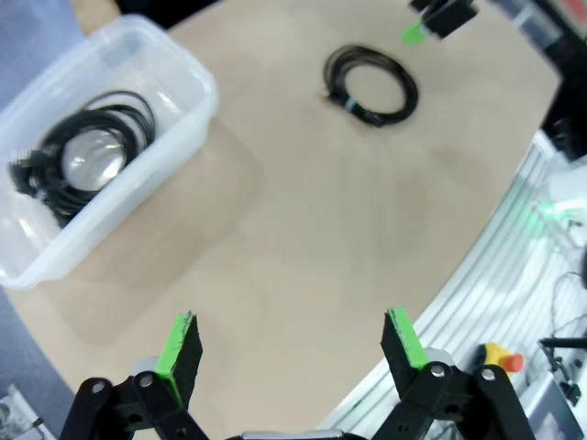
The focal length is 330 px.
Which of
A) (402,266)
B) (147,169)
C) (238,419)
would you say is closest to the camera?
(147,169)

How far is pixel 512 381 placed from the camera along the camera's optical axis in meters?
0.579

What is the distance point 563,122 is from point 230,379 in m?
2.379

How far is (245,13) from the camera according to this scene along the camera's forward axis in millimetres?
499

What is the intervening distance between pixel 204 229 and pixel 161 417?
0.351 m

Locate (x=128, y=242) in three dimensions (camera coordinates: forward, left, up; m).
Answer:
(0.395, 0.213, -0.022)

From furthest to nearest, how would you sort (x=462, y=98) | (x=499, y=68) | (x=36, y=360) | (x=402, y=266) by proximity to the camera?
(x=36, y=360) > (x=499, y=68) > (x=462, y=98) > (x=402, y=266)

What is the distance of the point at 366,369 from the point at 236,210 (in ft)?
0.892

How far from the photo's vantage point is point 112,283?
0.381 m

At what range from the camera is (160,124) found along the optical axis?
423 mm

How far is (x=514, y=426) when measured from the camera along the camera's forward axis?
64mm

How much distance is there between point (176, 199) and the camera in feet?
1.363

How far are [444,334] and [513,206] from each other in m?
0.352

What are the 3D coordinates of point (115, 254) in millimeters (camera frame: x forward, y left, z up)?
(389, 232, -37)

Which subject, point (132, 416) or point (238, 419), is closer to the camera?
point (132, 416)

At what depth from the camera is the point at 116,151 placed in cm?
40.4

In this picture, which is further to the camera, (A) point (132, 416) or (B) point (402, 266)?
(B) point (402, 266)

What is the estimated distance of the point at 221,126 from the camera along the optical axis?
1.462 feet

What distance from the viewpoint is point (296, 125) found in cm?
46.2

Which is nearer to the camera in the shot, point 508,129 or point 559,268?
point 508,129

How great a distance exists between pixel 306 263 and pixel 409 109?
0.294 m

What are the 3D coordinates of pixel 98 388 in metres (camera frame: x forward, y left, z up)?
(0.082, 0.061, -0.051)

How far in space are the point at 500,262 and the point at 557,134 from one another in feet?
5.471
